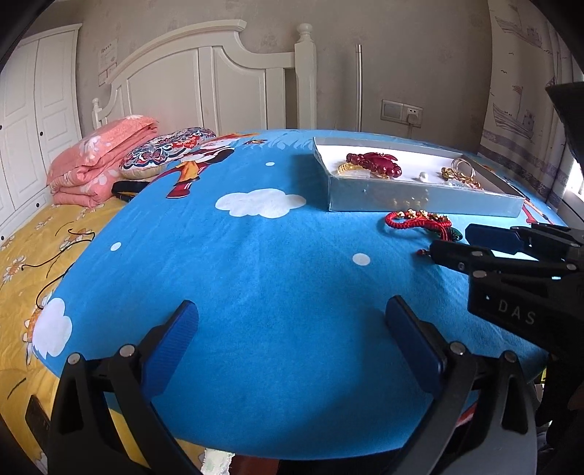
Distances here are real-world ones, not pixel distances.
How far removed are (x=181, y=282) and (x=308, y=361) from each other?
9.5 cm

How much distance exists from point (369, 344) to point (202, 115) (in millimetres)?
1108

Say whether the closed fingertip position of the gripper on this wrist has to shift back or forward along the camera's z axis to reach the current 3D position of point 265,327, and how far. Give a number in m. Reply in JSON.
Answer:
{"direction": "back", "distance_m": 0.020}

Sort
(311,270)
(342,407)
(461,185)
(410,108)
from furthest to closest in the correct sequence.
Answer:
(410,108) > (461,185) > (311,270) > (342,407)

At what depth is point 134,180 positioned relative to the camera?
1.911ft

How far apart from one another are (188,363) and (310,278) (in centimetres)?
8.7

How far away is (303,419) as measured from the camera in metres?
0.072

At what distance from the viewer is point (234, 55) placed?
0.686 metres

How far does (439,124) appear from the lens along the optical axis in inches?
27.33

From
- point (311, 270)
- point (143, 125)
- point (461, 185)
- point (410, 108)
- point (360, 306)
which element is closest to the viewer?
point (360, 306)

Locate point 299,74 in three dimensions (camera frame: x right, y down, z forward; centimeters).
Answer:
(3.1, -62.6, 68.0)

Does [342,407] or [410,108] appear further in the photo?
[410,108]

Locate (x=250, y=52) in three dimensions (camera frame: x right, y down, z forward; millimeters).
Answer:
(-168, -772, 672)

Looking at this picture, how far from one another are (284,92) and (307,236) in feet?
2.721

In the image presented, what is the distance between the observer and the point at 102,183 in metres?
0.667

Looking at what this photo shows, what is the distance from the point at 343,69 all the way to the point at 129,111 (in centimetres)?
121.6

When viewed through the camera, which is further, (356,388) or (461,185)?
(461,185)

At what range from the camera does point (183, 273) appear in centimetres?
14.3

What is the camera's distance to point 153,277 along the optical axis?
13.8 cm

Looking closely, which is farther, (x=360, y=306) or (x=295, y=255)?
(x=295, y=255)

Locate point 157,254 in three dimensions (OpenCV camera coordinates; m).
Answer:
(-0.108, 0.011, 0.159)

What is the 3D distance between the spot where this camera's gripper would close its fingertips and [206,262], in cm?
6.6

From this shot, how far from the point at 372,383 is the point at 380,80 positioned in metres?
0.962

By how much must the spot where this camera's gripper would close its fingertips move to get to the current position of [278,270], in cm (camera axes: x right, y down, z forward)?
(-0.8, -1.6, 1.4)

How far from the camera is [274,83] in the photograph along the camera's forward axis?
0.740m

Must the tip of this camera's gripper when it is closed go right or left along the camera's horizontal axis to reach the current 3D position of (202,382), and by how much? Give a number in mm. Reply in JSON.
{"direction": "left", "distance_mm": 42}

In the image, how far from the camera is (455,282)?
12.6 centimetres
